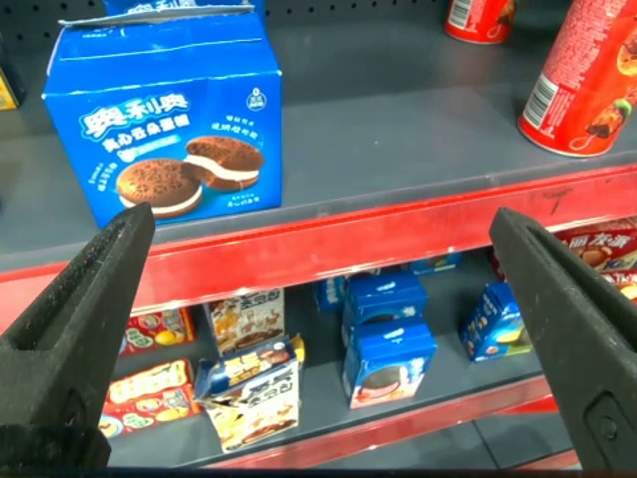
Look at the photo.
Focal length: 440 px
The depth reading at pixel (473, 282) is 0.760m.
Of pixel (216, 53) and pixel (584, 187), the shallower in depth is pixel (216, 53).
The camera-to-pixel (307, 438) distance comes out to 0.572m.
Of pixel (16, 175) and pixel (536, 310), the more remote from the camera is pixel (16, 175).
